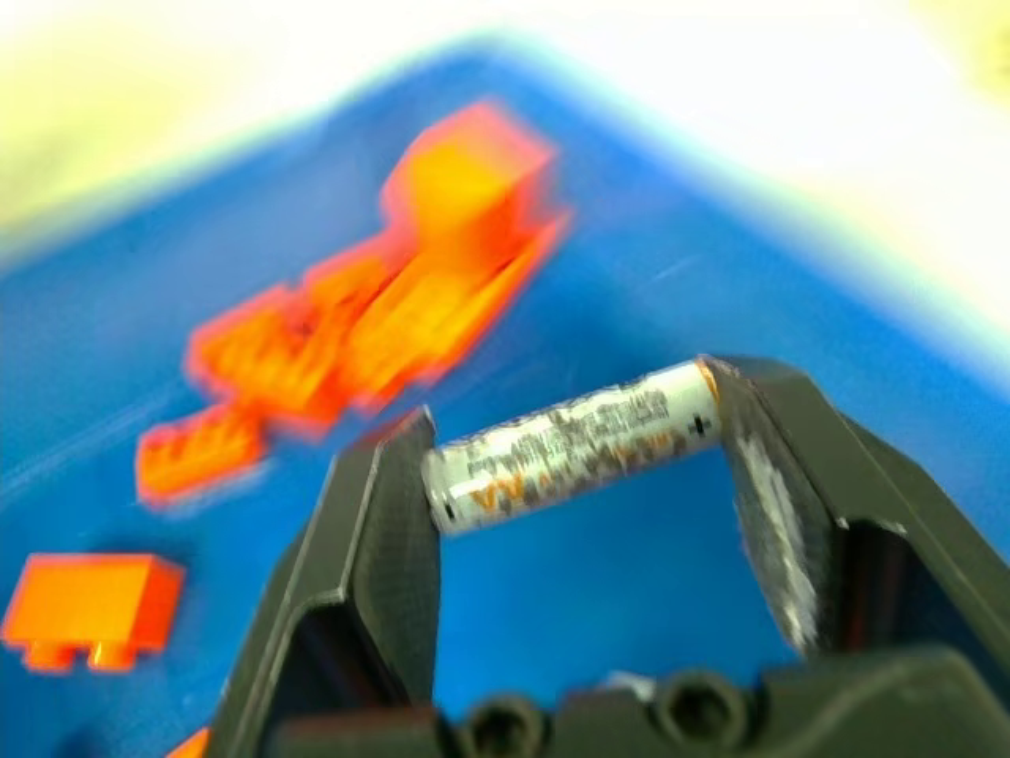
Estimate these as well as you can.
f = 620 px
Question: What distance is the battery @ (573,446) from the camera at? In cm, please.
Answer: 9 cm

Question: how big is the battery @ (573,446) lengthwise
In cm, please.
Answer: 5 cm

